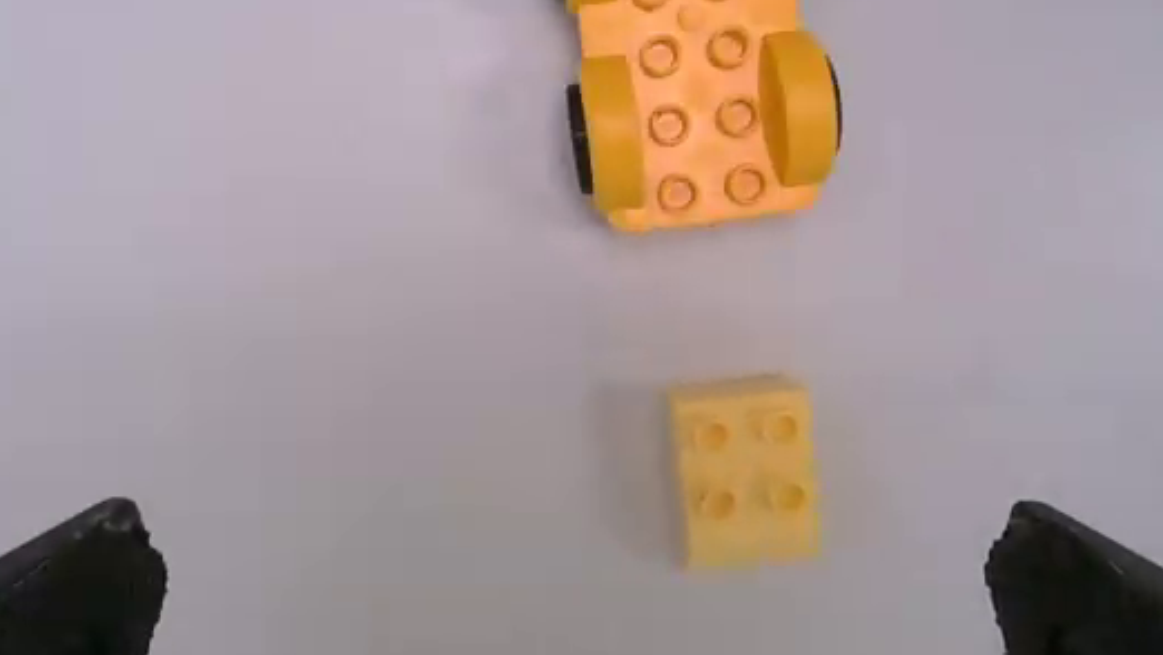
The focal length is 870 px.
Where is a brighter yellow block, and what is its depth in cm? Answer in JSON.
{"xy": [740, 428], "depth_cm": 20.4}
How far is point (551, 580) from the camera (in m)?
0.225
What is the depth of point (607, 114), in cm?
18.8
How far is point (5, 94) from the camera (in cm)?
21.8
